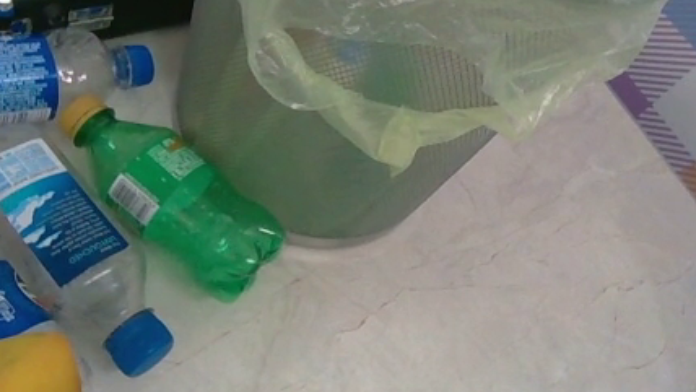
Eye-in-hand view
gripper tip distance to the green label at pixel 166,176: 317 mm
